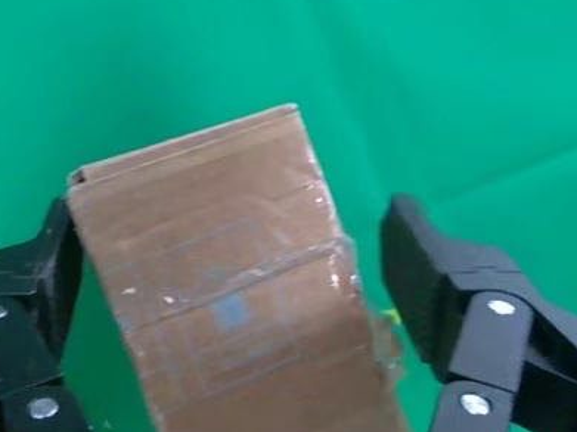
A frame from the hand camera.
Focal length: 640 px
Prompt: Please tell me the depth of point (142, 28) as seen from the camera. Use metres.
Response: Its depth is about 0.360 metres.

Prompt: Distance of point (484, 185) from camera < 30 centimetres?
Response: No

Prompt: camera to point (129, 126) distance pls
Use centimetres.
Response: It's about 35.8 centimetres away.

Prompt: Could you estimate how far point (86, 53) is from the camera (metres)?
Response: I'd say 0.351 metres.

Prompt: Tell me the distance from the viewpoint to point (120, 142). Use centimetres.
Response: I'd say 35.7 centimetres.

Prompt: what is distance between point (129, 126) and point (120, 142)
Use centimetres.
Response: The distance is about 1.1 centimetres.

